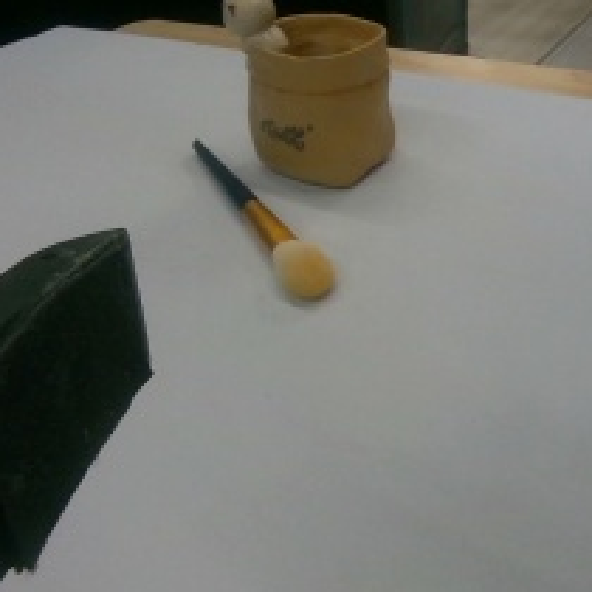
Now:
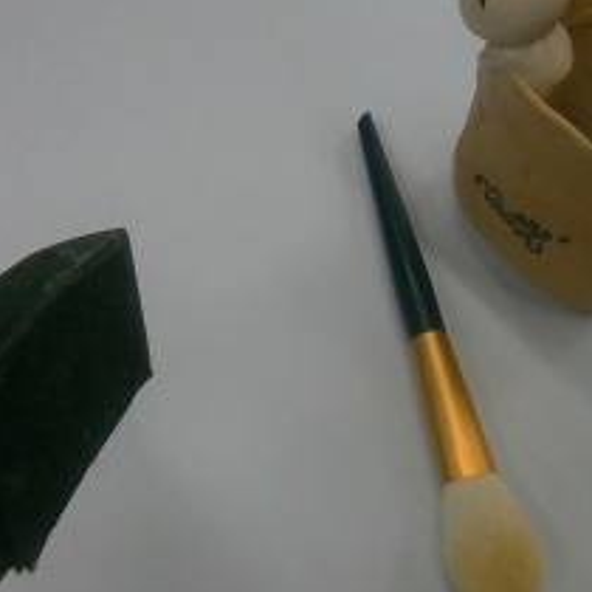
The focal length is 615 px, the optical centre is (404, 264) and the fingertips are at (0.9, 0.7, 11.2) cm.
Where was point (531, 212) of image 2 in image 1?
[290, 121]
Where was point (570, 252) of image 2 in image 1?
[317, 136]
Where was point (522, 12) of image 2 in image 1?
[252, 14]
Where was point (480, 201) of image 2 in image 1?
[268, 140]
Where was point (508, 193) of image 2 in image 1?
[277, 118]
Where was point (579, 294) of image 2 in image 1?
[336, 171]
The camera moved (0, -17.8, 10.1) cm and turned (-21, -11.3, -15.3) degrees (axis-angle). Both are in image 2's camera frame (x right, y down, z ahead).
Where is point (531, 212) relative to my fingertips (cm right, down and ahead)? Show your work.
Same point in image 1: (290, 121)
Lens distortion: small
Without the rotation = (290, 121) rotated by (21, 11.3, 15.3) degrees = (486, -160)
Shift in y = -160 − 212 = -372 px
Pixels from centre = -160 − 264 = -424 px
Depth = (focal length × move down − pixels from centre × move ahead) ÷ shift = (615 × (-17.8) − (-424) × 10.1) ÷ (-372) = (-10947 − (-4282.4)) ÷ (-372) = -6664.6 ÷ (-372) = 17.9 cm
Right of the camera = (x − centre x) × depth ÷ focal length = (531 − 404) × 17.9 ÷ 615 = 3.7 cm
Down from the camera = (y − centre y) × depth ÷ focal length = (212 − 264) × 17.9 ÷ 615 = -1.5 cm
From the fingertips = (right, down, depth) − fingertips = (3.7, -1.5, 17.9) − (0.9, 0.7, 11.2) = (2.8, -2.2, 6.7) cm
Between the fingers? no
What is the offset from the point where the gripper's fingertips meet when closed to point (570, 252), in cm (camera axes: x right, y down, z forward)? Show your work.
Same point in image 1: (317, 136)
Lens distortion: small
Without the rotation = (317, 136) rotated by (21, 11.3, 15.3) degrees = (511, -134)
Shift in y = -134 − 252 = -386 px
Pixels from centre = -134 − 264 = -398 px
Depth = (focal length × move down − pixels from centre × move ahead) ÷ shift = (615 × (-17.8) − (-398) × 10.1) ÷ (-386) = (-10947 − (-4019.8)) ÷ (-386) = -6927.2 ÷ (-386) = 17.9 cm
Right of the camera = (x − centre x) × depth ÷ focal length = (570 − 404) × 17.9 ÷ 615 = 4.8 cm
Down from the camera = (y − centre y) × depth ÷ focal length = (252 − 264) × 17.9 ÷ 615 = -0.3 cm
From the fingertips = (right, down, depth) − fingertips = (4.8, -0.3, 17.9) − (0.9, 0.7, 11.2) = (3.9, -1.0, 6.7) cm
Between the fingers? no
